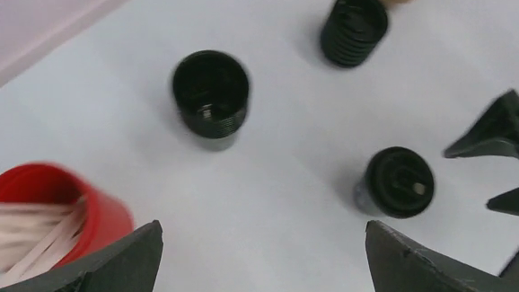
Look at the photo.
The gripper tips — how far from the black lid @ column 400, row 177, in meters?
0.32 m
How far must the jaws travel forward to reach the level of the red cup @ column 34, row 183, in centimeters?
16 cm
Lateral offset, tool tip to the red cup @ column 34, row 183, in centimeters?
25 cm to the left
